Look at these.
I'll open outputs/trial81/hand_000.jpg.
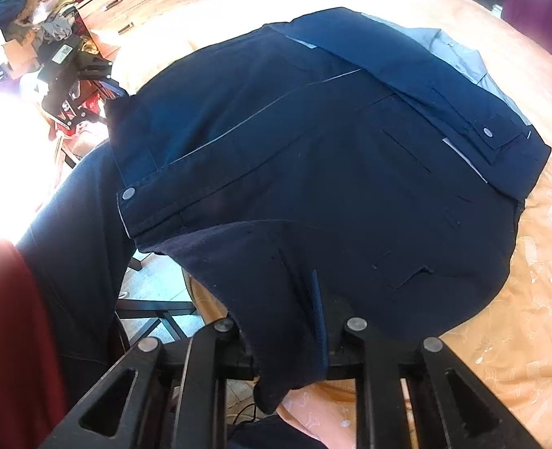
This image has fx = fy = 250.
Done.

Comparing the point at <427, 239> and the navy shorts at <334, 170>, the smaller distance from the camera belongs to the point at <427, 239>.
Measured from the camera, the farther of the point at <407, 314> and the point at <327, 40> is the point at <327, 40>.
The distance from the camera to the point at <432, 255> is 19cm.
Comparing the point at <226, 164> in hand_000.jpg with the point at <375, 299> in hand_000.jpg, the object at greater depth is the point at <226, 164> in hand_000.jpg.
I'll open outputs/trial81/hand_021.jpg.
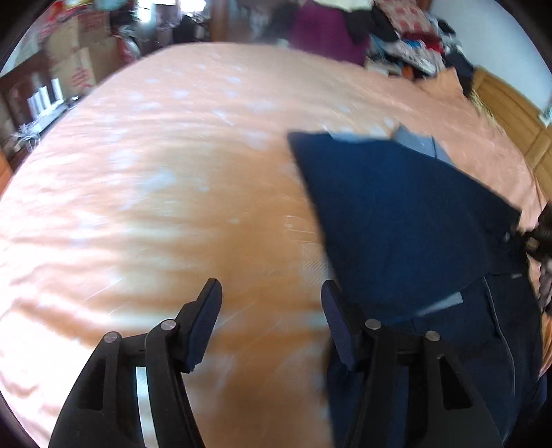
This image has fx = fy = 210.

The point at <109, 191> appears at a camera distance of 16cm.
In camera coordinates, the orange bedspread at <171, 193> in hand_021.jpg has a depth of 17cm.
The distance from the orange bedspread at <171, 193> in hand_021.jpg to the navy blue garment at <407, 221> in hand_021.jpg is 22cm.
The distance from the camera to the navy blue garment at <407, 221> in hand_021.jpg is 18cm.
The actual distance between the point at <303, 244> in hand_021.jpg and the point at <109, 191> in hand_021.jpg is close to 19cm.
